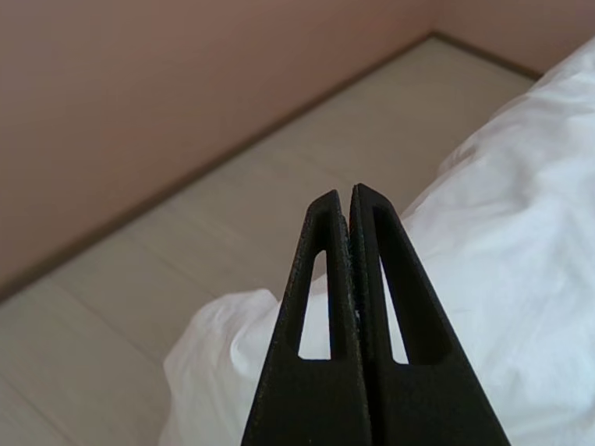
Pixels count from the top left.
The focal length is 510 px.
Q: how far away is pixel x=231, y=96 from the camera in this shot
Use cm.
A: 130 centimetres
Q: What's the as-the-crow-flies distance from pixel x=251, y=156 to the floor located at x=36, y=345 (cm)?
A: 73 centimetres
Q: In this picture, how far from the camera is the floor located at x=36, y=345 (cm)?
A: 95 centimetres
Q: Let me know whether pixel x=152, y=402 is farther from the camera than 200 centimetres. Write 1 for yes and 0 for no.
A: 0
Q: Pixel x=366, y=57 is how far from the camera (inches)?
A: 70 inches
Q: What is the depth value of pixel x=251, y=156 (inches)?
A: 56 inches
